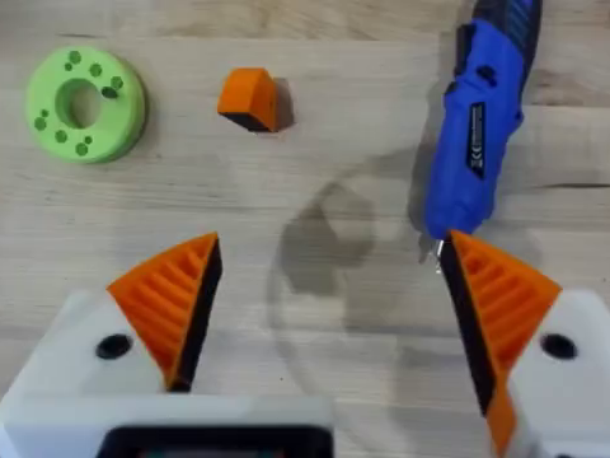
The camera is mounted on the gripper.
The green disc measures 89 millimeters across.
In this image, the depth of the green disc is roughly 349 millimeters.
